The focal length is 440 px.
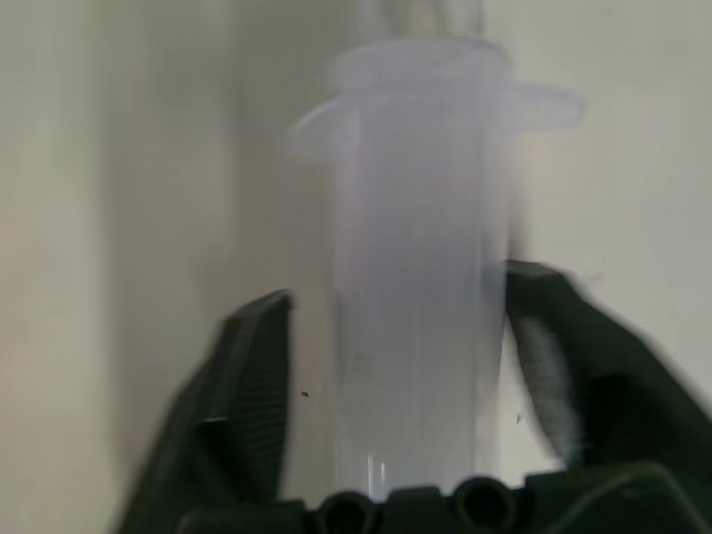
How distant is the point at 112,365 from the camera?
0.123 m

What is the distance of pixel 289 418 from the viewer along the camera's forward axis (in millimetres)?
88

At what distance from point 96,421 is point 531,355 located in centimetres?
11.7

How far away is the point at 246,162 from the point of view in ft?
0.374

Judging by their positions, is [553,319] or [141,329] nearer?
[553,319]

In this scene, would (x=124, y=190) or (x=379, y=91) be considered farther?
(x=124, y=190)

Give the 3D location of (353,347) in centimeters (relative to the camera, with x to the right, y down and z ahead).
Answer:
(0.1, 1.7, 9.1)

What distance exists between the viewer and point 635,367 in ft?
0.216

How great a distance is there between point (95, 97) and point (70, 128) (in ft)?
0.038

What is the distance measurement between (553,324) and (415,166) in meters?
0.038

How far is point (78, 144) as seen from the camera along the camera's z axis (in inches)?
4.88

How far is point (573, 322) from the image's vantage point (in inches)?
2.80

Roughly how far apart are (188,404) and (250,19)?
98 mm

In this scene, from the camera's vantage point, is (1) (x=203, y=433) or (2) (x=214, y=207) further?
(2) (x=214, y=207)

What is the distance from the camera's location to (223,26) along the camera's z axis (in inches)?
4.55

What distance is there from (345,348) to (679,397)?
5.7cm

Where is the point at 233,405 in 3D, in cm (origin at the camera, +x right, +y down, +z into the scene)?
(-1.8, 2.1, 6.7)

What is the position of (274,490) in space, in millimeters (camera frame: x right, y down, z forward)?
(-12, 35, 69)

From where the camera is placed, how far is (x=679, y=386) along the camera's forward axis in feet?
0.211

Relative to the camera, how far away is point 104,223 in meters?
0.123
